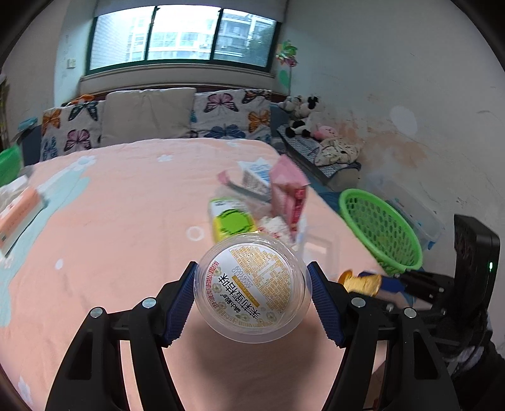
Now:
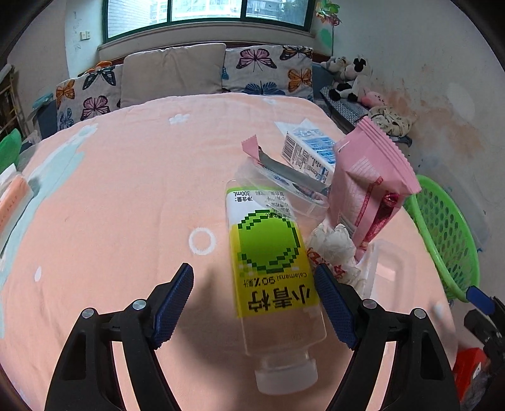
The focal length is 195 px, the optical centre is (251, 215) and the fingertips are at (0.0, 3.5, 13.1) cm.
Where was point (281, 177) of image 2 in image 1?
[241, 193]
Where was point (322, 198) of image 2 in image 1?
[267, 204]
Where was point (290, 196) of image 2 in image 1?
[247, 203]
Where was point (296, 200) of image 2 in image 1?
[250, 204]
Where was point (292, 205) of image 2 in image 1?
[248, 207]
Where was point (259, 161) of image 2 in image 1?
[227, 184]
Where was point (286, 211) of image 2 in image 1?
[244, 209]
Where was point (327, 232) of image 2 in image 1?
[269, 219]
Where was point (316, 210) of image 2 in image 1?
[262, 209]
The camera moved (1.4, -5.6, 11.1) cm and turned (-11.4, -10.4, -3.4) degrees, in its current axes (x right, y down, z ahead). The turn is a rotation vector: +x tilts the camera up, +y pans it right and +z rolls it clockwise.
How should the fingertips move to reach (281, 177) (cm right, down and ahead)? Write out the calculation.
Match in image 1: (241, 193)
Lens distortion: small
With the camera's turn undone = (241, 193) rotated by (11.4, 10.4, 3.4) degrees = (280, 152)
Parallax in y = 152 − 177 = -25 px
Pixels from centre = 152 − 215 = -63 px
Depth = (focal length × move down − pixels from centre × move ahead) ÷ parallax = (195 × (-5.6) − (-63) × 11.1) ÷ (-25) = (-1092 − (-699.3)) ÷ (-25) = -392.7 ÷ (-25) = 15.7 cm
Right of the camera = (x − centre x) × depth ÷ focal length = (281 − 251) × 15.7 ÷ 195 = 2.4 cm
Down from the camera = (y − centre y) × depth ÷ focal length = (177 − 215) × 15.7 ÷ 195 = -3.1 cm
From the fingertips = (right, down, depth) − fingertips = (2.4, -3.1, 15.7) − (0.0, 3.5, 13.1) = (2.4, -6.6, 2.6) cm
Is that point where the fingertips would close? no
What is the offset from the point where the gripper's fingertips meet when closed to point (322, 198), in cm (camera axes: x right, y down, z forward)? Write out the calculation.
Match in image 1: (267, 204)
Lens distortion: small
With the camera's turn undone = (267, 204) rotated by (11.4, 10.4, 3.4) degrees = (307, 165)
Parallax in y = 165 − 198 = -33 px
Pixels from centre = 165 − 215 = -50 px
Depth = (focal length × move down − pixels from centre × move ahead) ÷ parallax = (195 × (-5.6) − (-50) × 11.1) ÷ (-33) = (-1092 − (-555)) ÷ (-33) = -537 ÷ (-33) = 16.3 cm
Right of the camera ≈ 6.2 cm
Down from the camera ≈ -1.5 cm
From the fingertips = (right, down, depth) − fingertips = (6.2, -1.5, 16.3) − (0.0, 3.5, 13.1) = (6.2, -5.0, 3.2) cm
Is that point where the fingertips would close? no
